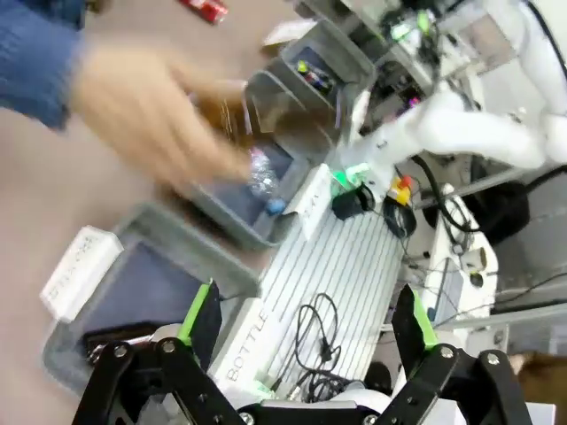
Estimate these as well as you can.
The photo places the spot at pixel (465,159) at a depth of 2973 mm.
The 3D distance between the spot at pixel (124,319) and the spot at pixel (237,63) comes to 578 mm.
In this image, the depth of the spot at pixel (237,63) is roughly 673 mm.
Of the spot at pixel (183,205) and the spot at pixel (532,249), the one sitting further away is the spot at pixel (532,249).
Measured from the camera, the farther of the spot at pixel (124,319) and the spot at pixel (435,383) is the spot at pixel (124,319).
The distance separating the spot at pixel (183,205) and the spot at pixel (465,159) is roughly 3258 mm.
